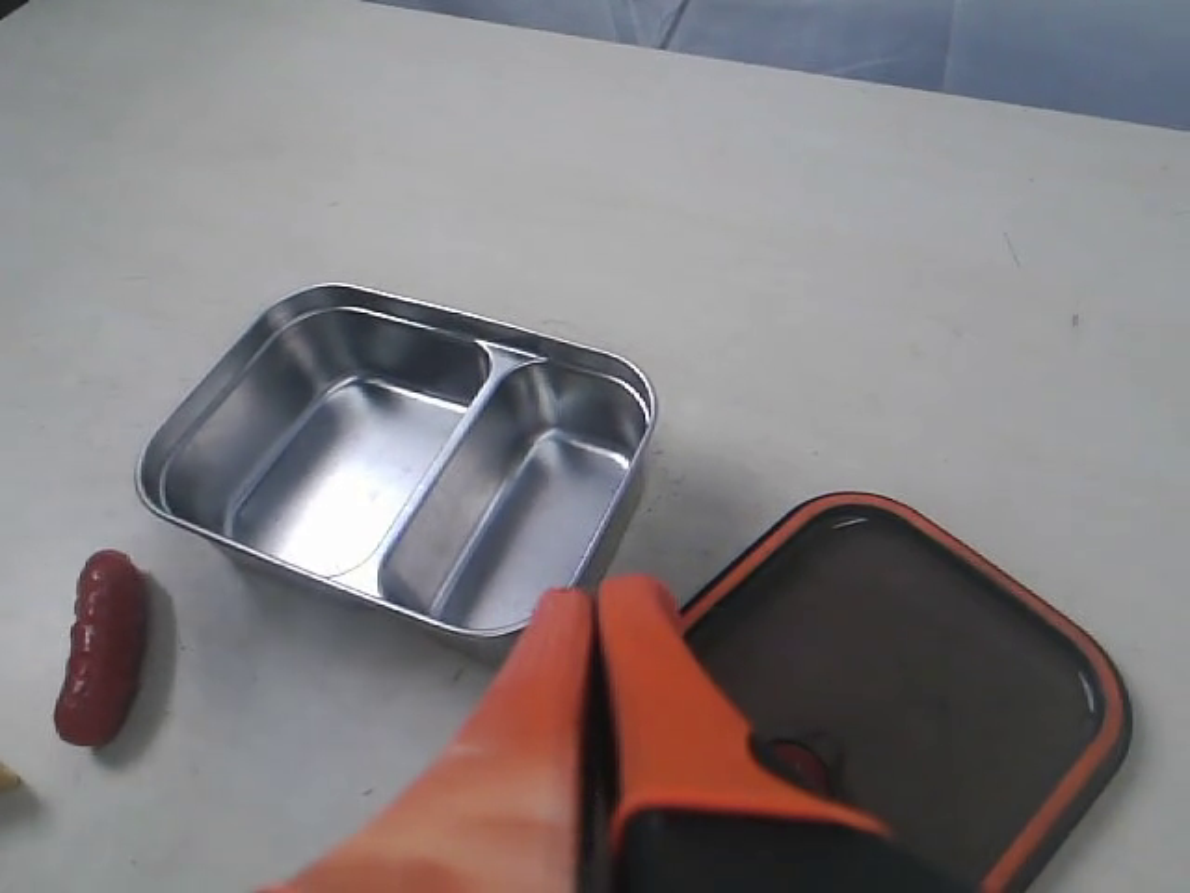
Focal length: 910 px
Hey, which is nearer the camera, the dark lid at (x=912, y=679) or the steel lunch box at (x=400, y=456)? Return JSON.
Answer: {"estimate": "dark lid"}
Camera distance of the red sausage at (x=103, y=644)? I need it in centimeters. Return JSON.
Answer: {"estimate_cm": 40.2}
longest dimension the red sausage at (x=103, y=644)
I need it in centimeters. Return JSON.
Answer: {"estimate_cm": 8.8}
